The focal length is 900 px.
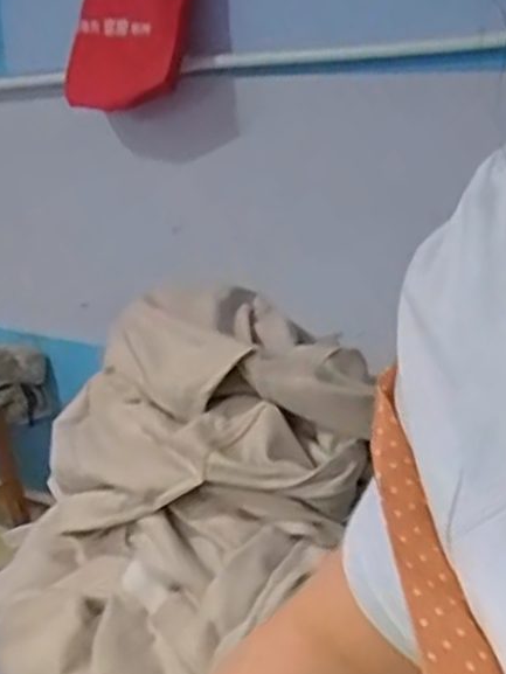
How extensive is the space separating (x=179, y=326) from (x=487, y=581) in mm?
674

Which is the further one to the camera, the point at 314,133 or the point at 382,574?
the point at 314,133

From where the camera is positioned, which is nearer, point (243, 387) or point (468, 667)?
point (468, 667)

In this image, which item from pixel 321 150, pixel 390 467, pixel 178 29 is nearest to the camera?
pixel 390 467

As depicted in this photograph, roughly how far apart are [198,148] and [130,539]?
3.119ft

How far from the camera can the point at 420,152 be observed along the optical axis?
5.841 ft

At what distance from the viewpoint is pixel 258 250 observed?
1726 millimetres

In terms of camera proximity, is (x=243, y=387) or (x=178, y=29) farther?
(x=178, y=29)

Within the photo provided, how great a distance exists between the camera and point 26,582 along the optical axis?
928 mm

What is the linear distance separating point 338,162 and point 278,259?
0.22 metres

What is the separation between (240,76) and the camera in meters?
1.65

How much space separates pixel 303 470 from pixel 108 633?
23.0 cm

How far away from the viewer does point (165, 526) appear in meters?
0.85

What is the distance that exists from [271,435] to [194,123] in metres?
0.97

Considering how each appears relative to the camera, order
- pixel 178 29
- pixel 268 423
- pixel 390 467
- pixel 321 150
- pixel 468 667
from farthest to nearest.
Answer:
pixel 321 150
pixel 178 29
pixel 268 423
pixel 390 467
pixel 468 667

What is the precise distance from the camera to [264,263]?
5.669 ft

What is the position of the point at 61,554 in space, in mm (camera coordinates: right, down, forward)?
(-206, 232, 969)

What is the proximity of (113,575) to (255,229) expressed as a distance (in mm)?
939

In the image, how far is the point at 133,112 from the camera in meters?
1.60

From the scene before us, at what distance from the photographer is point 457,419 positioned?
0.25 meters

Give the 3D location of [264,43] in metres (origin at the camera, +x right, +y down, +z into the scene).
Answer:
(0.022, -0.550, 1.660)

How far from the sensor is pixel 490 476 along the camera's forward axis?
0.24 meters

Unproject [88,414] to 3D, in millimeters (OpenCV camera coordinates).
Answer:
(-185, 86, 1007)
